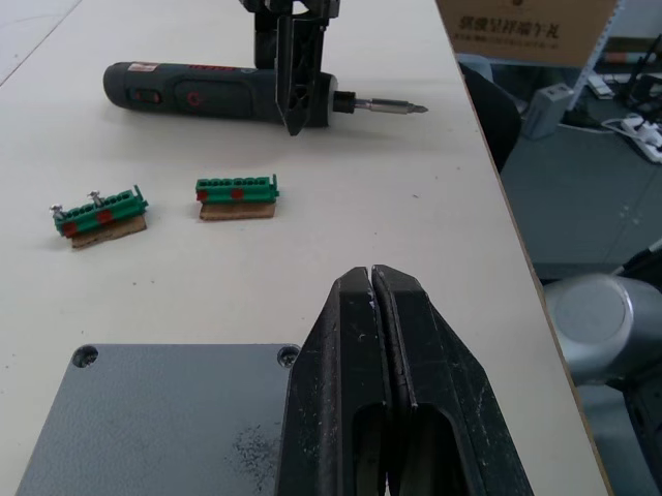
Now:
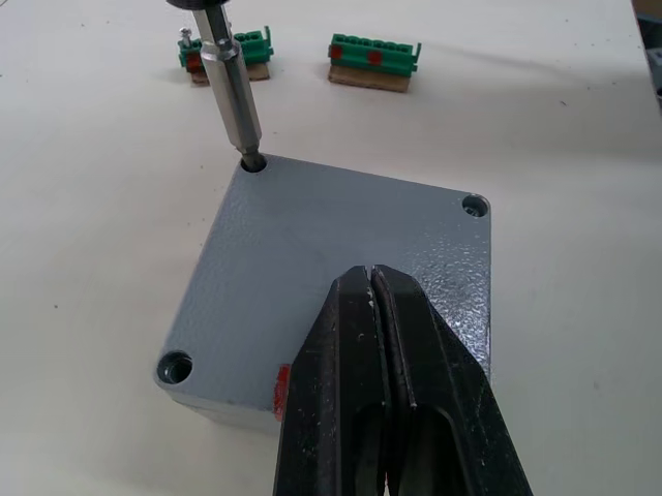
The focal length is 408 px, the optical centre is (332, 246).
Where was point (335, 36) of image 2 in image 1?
[199, 182]
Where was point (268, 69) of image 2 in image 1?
[144, 220]
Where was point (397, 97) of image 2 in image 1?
[266, 222]
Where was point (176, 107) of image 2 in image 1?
[57, 275]
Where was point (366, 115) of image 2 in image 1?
[238, 246]
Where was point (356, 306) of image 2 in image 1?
on the gripper
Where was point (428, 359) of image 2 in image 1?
on the gripper
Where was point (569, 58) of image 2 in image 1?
[418, 152]
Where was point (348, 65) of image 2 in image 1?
[216, 203]
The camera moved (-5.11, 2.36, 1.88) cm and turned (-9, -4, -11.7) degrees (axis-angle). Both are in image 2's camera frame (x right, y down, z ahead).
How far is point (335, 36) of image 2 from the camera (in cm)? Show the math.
In image 1: (199, 182)
Lens distortion: small
Corrected for the turn = (199, 182) rotated by (9, 4, 11.7) degrees = (247, 93)
Disparity in x = 247 - 335 = -88 px
Pixels from centre = 247 - 332 = -85 px
Depth = (focal length * move right - pixels from centre * move ahead) / disparity = (408 * (-5.11) - (-85) * 1.88) / (-88) = (-2084.88 - (-159.8)) / (-88) = -1925.08 / (-88) = 21.9 cm
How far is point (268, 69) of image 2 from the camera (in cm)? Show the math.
In image 1: (144, 220)
Lens distortion: small
Corrected for the turn = (144, 220) rotated by (9, 4, 11.7) degrees = (188, 121)
Disparity in x = 188 - 268 = -80 px
Pixels from centre = 188 - 332 = -144 px
Depth = (focal length * move right - pixels from centre * move ahead) / disparity = (408 * (-5.11) - (-144) * 1.88) / (-80) = (-2084.88 - (-270.72)) / (-80) = -1814.16 / (-80) = 22.7 cm
